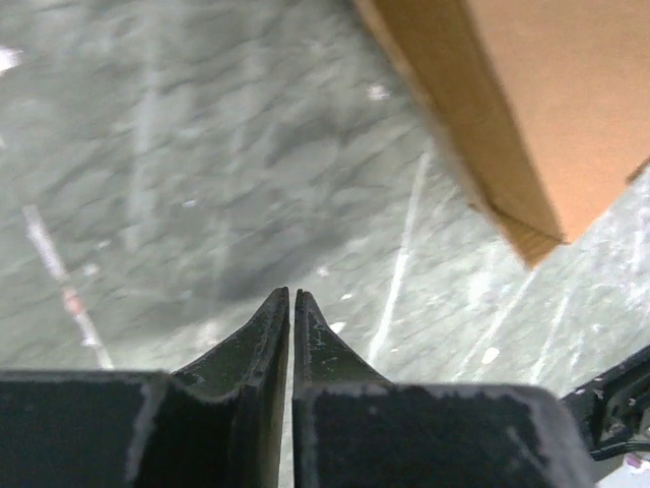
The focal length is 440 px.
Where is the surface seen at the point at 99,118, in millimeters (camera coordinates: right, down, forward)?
(-63, -35, 120)

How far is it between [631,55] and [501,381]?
184 millimetres

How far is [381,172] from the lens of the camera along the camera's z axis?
16.8 centimetres

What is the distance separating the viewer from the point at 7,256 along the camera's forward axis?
12.2cm

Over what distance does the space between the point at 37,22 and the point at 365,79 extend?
97 mm

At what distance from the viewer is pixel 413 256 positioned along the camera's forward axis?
0.191 metres

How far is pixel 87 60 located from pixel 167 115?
0.95 inches

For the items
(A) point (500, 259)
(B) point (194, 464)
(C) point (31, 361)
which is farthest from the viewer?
(A) point (500, 259)

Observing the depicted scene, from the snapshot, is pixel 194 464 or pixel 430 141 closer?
pixel 194 464

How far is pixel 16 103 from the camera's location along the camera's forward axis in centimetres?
11.0

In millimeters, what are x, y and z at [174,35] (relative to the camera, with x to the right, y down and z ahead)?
(-42, -58, 121)

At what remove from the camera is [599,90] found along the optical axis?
0.131 meters

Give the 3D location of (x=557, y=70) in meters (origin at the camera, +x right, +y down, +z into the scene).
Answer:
(0.063, -0.047, 0.121)

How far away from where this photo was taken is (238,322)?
0.163 m

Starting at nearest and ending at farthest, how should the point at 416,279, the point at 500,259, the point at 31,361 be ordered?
the point at 31,361 < the point at 416,279 < the point at 500,259

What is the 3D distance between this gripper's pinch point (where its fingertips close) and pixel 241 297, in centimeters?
2.3

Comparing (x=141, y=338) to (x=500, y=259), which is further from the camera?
(x=500, y=259)

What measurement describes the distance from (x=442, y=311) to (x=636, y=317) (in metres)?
0.181

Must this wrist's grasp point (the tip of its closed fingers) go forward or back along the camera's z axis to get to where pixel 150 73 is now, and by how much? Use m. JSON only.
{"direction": "back", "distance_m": 0.027}

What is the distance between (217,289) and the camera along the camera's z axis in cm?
15.5

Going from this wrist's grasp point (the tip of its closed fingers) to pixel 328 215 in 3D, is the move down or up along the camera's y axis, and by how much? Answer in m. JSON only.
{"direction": "up", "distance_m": 0.029}

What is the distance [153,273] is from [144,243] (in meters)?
0.011

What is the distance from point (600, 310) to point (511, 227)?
159 millimetres

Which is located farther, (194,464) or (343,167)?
(343,167)

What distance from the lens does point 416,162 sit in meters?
0.174

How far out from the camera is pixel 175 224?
140mm

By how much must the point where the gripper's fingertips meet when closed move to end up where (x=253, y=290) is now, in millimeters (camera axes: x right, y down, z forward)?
(-16, -1, 13)
